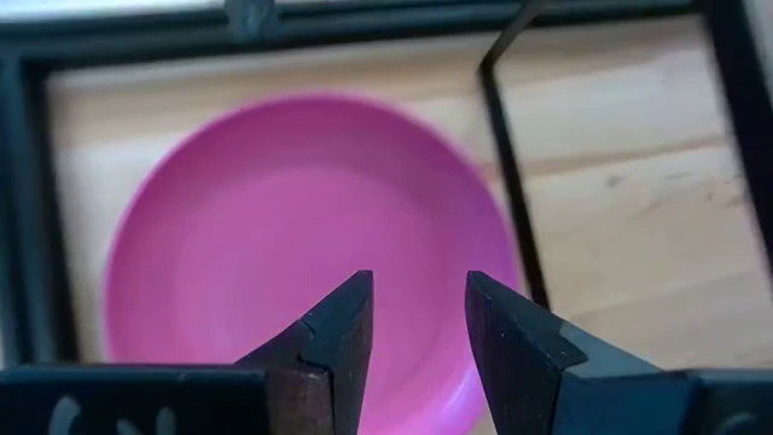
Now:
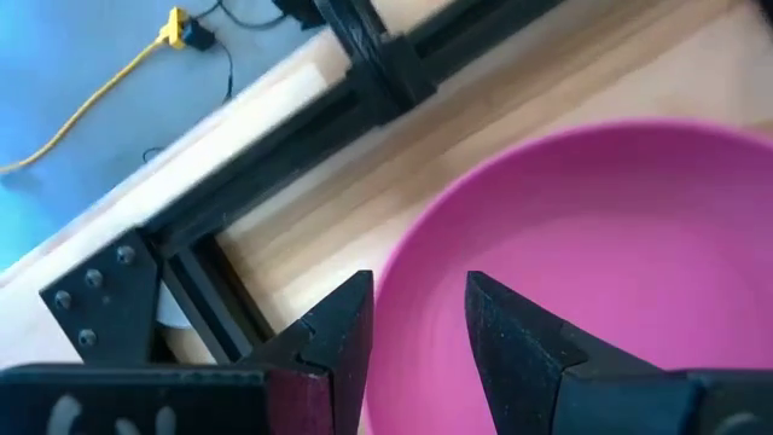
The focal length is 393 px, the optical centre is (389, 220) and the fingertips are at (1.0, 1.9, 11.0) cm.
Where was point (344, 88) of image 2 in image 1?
[219, 13]
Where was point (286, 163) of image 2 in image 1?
[147, 44]
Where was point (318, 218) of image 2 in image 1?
[158, 101]
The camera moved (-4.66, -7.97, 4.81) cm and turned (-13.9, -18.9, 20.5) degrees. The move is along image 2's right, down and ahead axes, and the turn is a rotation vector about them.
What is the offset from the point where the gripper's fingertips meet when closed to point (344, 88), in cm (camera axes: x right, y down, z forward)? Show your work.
In image 1: (219, 13)
Lens distortion: small
Corrected for the turn = (219, 13) rotated by (13.9, 18.9, -20.5) degrees = (264, -35)
Shift in y = -35 - 88 = -123 px
Pixels from centre = -35 - 220 = -255 px
Depth = (focal length · move down - pixels from centre · move ahead) / shift = (393 · (-7.97) - (-255) · 4.81) / (-123) = (-3132.21 - (-1226.55)) / (-123) = -1905.66 / (-123) = 15.5 cm
Right of the camera = (x - centre x) · depth / focal length = (344 - 389) · 15.5 / 393 = -1.8 cm
Down from the camera = (y - centre y) · depth / focal length = (88 - 220) · 15.5 / 393 = -5.2 cm
From the fingertips = (right, down, depth) - fingertips = (-1.8, -5.2, 15.5) - (1.0, 1.9, 11.0) = (-2.8, -7.1, 4.5) cm
Would closing now pinch that exact spot? no
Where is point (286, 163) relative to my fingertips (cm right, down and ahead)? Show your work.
In image 1: (147, 44)
Lens distortion: small
Corrected for the turn = (147, 44) rotated by (13.9, 18.9, -20.5) degrees = (225, 31)
Shift in y = 31 - 163 = -132 px
Pixels from centre = 31 - 220 = -189 px
Depth = (focal length · move down - pixels from centre · move ahead) / shift = (393 · (-7.97) - (-189) · 4.81) / (-132) = (-3132.21 - (-909.09)) / (-132) = -2223.12 / (-132) = 16.8 cm
Right of the camera = (x - centre x) · depth / focal length = (286 - 389) · 16.8 / 393 = -4.4 cm
Down from the camera = (y - centre y) · depth / focal length = (163 - 220) · 16.8 / 393 = -2.4 cm
From the fingertips = (right, down, depth) - fingertips = (-4.4, -2.4, 16.8) - (1.0, 1.9, 11.0) = (-5.4, -4.3, 5.8) cm
Would closing now pinch that exact spot? no
